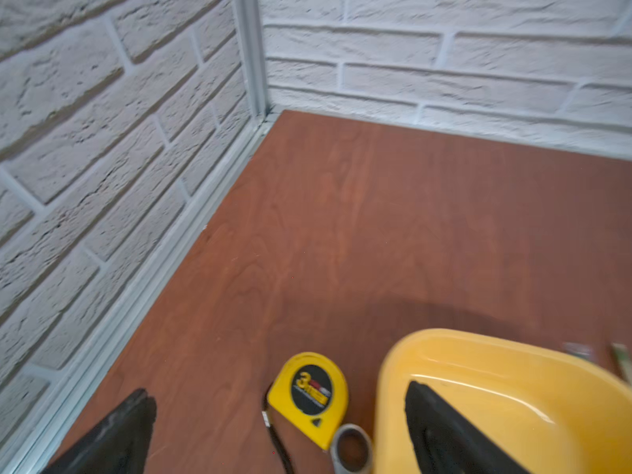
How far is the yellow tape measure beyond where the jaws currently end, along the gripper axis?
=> 2.9in
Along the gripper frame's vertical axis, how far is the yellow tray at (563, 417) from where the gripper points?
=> Down 4.7in
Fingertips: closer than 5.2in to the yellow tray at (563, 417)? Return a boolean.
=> False
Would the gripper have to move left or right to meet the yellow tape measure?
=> Right
